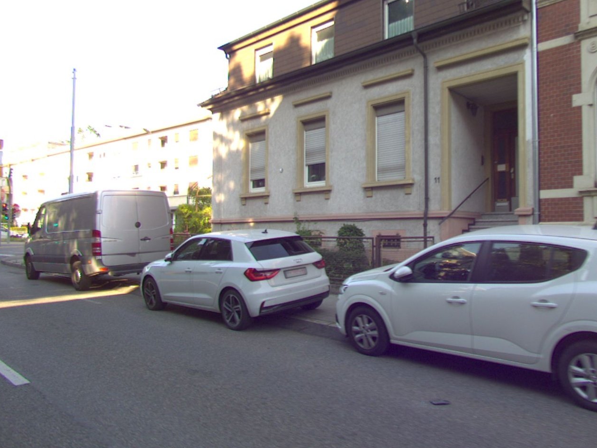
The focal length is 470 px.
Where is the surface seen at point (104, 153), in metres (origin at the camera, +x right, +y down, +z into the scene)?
(-26.23, -9.41, 67.89)

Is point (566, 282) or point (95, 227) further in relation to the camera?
point (95, 227)

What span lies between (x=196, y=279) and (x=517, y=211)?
7.49 meters

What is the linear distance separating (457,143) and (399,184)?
1.70 meters

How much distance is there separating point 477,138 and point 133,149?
180 feet

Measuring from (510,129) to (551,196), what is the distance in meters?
3.27

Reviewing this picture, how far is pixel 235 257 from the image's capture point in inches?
288

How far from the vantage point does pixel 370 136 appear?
481 inches

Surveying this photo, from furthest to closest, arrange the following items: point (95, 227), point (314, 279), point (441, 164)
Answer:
1. point (95, 227)
2. point (441, 164)
3. point (314, 279)

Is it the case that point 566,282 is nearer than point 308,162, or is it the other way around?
point 566,282

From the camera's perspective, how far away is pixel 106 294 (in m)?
11.2

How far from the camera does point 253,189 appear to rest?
53.4 feet

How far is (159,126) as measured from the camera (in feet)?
179

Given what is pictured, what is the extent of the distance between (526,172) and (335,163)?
16.5 ft

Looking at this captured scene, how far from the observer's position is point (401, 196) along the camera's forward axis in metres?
11.5

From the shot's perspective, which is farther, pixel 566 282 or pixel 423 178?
pixel 423 178

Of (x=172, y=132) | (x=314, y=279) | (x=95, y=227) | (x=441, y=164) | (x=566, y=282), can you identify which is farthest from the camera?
(x=172, y=132)

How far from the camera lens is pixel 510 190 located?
1141 centimetres

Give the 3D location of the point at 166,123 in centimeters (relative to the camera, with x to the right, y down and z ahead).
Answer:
(-1426, -1068, 5367)

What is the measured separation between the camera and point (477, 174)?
450 inches

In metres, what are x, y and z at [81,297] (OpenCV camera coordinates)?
(-4.60, 1.52, 10.83)

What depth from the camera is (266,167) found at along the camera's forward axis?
15416 millimetres

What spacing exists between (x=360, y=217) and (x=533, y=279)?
8225 millimetres
